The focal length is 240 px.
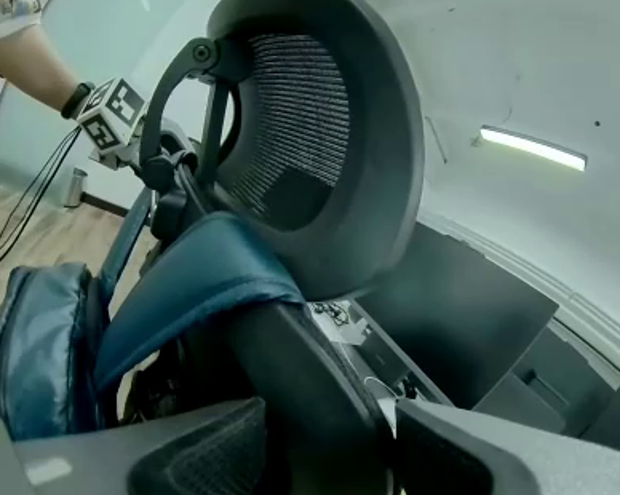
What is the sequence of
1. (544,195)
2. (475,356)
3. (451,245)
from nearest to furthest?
1. (475,356)
2. (451,245)
3. (544,195)

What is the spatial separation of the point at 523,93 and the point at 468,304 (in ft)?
9.058

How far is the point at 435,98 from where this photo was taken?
9.130 feet

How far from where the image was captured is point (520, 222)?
242.8cm

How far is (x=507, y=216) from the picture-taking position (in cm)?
258.6

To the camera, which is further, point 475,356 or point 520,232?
point 520,232

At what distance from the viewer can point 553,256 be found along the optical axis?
1.988 meters

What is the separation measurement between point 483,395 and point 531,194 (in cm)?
344.1

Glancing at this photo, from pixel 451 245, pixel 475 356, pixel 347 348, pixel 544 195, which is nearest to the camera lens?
pixel 475 356

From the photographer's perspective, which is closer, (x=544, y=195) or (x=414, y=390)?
(x=414, y=390)

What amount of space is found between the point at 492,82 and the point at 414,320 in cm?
290.5

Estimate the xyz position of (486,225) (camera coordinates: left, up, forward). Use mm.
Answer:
(-2313, 350, 2749)

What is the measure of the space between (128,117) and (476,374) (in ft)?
2.361

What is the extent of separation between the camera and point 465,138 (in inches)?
115.59

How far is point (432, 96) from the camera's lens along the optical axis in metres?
2.811

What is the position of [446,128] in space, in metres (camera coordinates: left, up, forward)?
(-1.925, 1.784, 3.082)

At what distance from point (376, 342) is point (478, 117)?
3.250 meters

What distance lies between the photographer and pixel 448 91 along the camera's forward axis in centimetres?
253.7

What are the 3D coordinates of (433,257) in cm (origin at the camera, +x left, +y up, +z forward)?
(-31.6, -2.1, 57.2)

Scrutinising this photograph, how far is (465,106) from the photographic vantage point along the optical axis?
8.216 feet

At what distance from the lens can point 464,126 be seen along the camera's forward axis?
2.786 metres

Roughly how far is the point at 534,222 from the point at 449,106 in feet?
6.030

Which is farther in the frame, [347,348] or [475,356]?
[347,348]
